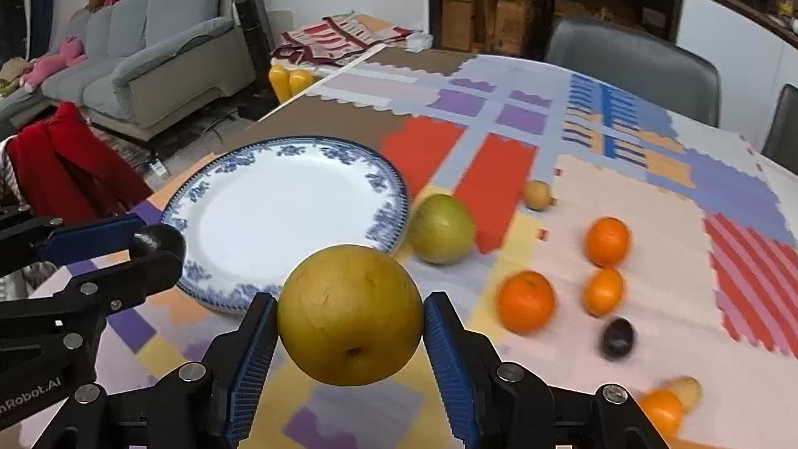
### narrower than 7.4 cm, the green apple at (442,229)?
yes

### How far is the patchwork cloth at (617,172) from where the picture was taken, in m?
About 0.330 m from the camera.

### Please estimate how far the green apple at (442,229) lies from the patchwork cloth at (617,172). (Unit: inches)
approx 9.9 in

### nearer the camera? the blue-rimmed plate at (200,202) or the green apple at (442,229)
The green apple is the nearer one.

